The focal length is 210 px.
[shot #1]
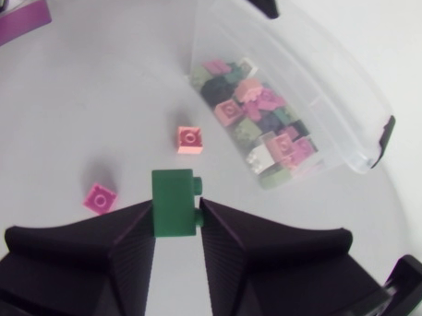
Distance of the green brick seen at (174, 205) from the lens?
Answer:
9.6 centimetres or so.
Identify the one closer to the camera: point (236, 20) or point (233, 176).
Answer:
Point (236, 20) is closer.
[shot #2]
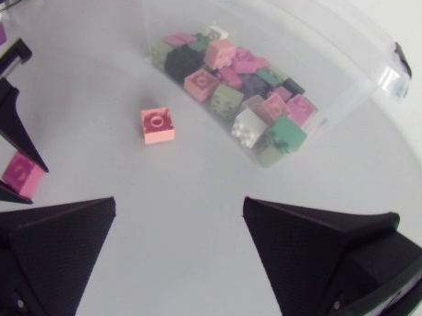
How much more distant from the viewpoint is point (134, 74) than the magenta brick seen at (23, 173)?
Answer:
13.9 centimetres.
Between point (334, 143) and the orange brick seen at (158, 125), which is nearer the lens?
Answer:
Going with the orange brick seen at (158, 125).
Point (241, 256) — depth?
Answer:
Close to 18.7 centimetres.
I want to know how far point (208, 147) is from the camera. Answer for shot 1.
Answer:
It's 30.4 centimetres away.
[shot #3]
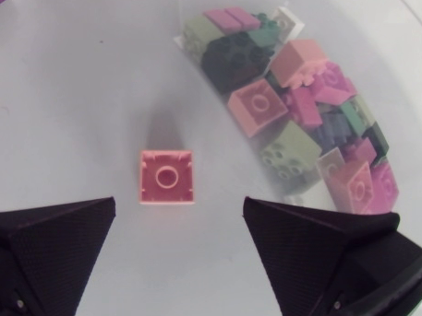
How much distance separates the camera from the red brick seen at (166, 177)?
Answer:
Somewhere near 12.1 centimetres.
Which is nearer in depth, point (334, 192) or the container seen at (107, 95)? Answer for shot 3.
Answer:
That would be point (334, 192).
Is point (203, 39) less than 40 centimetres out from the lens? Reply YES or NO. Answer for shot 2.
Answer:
YES
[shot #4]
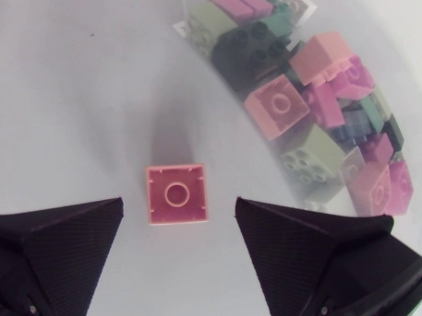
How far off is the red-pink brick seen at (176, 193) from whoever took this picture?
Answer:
Roughly 11.0 centimetres.
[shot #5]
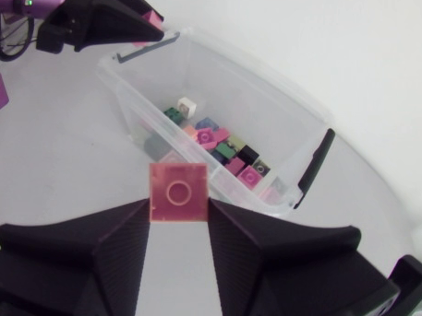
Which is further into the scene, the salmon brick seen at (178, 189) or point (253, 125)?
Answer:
That would be point (253, 125).
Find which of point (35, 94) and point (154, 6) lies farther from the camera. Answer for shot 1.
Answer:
Farther: point (154, 6)
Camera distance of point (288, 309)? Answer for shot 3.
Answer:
That's 6.1 centimetres.
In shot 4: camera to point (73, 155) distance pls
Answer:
Its depth is about 12.0 centimetres.
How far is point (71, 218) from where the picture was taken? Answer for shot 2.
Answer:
5.7 centimetres from the camera.
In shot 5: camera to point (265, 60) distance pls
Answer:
About 51.9 centimetres.
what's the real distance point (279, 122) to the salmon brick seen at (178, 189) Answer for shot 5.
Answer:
Roughly 25.1 centimetres in a straight line.
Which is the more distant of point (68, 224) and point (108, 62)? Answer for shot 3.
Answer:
Probably point (108, 62).
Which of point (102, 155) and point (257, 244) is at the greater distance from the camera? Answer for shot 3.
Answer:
Farther: point (102, 155)
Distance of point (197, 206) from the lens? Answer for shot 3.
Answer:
Approximately 13.9 centimetres.
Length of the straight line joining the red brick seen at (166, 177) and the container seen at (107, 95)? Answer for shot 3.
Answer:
I'd say 8.7 centimetres.
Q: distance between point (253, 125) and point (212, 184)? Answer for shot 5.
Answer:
Best guess: 20.3 centimetres.
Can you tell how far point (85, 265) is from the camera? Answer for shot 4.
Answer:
6.4 centimetres from the camera.
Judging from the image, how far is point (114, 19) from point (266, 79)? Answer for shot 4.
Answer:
~14.3 centimetres
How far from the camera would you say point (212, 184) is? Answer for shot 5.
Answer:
It's roughly 17.4 centimetres from the lens.
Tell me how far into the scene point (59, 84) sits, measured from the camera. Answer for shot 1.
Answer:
The camera is 27.1 centimetres from point (59, 84).
